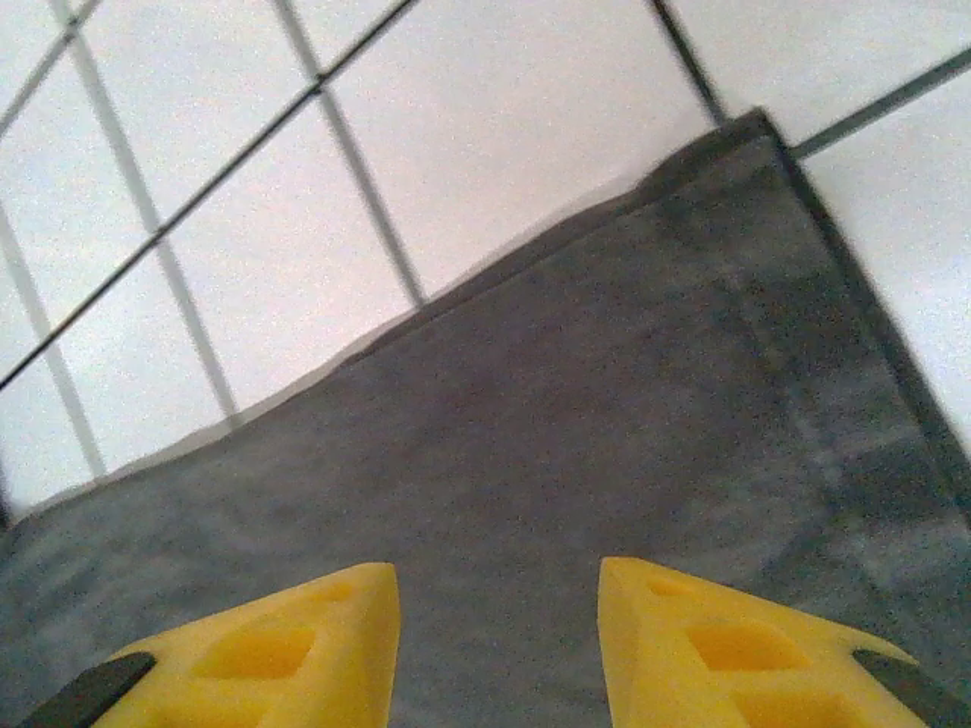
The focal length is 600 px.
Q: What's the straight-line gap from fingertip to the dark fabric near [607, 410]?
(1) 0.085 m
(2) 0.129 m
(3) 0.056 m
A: 1
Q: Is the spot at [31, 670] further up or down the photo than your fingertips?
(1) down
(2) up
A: 1
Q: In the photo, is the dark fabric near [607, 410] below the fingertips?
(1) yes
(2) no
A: 2
